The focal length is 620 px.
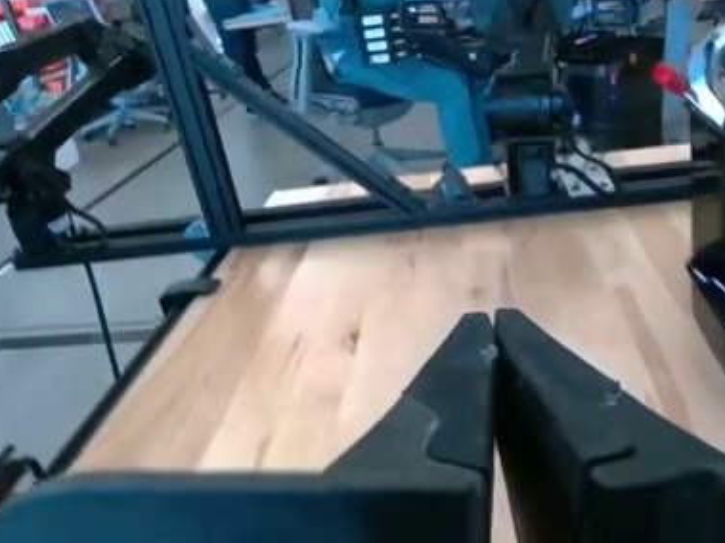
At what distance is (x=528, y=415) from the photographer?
0.080m

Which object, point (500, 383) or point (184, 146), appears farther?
point (184, 146)

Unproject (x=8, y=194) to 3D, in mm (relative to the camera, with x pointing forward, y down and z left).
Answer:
(762, -91, 408)

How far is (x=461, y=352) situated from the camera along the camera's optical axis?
87 mm

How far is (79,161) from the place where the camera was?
3.989m

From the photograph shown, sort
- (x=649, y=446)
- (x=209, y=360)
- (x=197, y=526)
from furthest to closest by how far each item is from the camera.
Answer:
(x=209, y=360)
(x=649, y=446)
(x=197, y=526)

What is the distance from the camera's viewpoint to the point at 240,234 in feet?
2.436

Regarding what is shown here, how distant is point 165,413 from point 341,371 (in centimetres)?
13.5

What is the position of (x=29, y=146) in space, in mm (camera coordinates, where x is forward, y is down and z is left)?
(754, -146, 383)

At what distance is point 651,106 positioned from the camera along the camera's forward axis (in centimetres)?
248.2

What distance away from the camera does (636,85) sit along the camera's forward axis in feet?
8.007

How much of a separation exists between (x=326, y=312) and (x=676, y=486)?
0.539 meters

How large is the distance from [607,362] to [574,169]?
310 millimetres

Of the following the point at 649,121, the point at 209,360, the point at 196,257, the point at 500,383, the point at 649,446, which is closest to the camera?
the point at 649,446

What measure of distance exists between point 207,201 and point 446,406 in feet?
2.256

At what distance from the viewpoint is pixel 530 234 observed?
0.637 meters

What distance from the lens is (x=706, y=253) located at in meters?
0.401

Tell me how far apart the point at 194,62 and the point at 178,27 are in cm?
3.6

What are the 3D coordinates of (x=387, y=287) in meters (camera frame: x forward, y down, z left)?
(0.600, 0.015, -0.026)

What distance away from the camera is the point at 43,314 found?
2326 millimetres

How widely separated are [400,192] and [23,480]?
43.3cm

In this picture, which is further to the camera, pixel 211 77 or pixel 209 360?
pixel 211 77

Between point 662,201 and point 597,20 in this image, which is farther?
point 662,201
